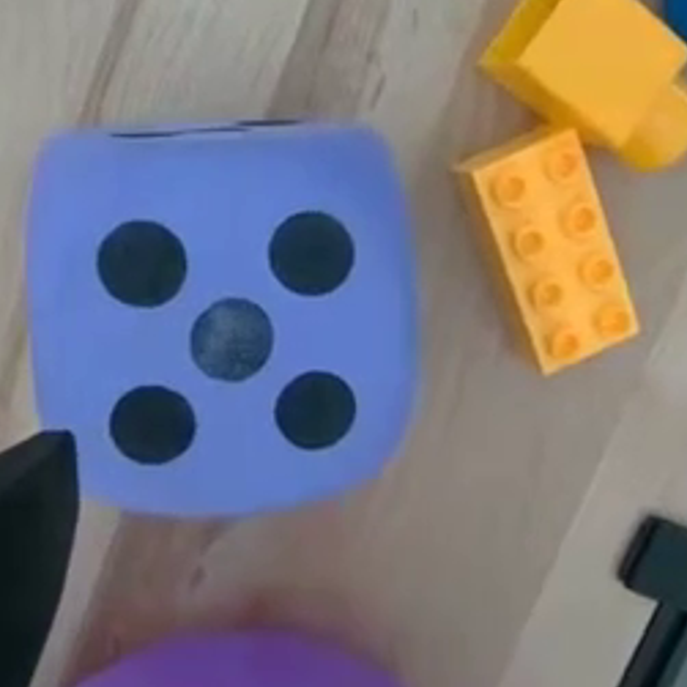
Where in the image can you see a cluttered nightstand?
No cluttered nightstand in view
